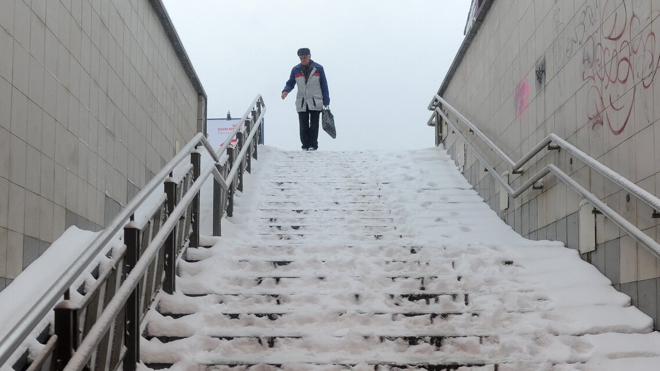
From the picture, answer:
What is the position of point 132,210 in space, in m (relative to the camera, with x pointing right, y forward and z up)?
(-1.01, 3.80, -0.13)

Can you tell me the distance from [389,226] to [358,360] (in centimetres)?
312

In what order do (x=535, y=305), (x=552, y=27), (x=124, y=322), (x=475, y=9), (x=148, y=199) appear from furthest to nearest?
(x=475, y=9), (x=148, y=199), (x=552, y=27), (x=535, y=305), (x=124, y=322)

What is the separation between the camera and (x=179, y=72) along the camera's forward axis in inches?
396

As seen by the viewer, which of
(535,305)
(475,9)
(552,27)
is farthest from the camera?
(475,9)

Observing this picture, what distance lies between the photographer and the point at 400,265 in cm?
535

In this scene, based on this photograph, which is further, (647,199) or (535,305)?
(535,305)

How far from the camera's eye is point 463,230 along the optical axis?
7.00 m

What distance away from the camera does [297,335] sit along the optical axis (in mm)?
4244

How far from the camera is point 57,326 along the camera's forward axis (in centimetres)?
295

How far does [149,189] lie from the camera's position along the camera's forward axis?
4.13 meters

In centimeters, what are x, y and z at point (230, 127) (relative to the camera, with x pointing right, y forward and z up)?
(-302, 2243, 176)

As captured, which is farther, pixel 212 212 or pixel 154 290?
pixel 212 212

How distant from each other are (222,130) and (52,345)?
64.9 ft

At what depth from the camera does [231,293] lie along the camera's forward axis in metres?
4.77

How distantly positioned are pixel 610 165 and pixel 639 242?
80cm

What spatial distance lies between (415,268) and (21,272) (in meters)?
2.61

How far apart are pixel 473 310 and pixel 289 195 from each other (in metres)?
3.89

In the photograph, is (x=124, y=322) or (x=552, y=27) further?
(x=552, y=27)

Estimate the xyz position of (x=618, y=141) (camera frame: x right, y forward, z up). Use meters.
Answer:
(1.81, 4.65, 0.28)

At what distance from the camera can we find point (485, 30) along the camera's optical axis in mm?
8575

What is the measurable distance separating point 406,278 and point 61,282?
269cm

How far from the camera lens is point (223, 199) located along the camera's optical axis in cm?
663
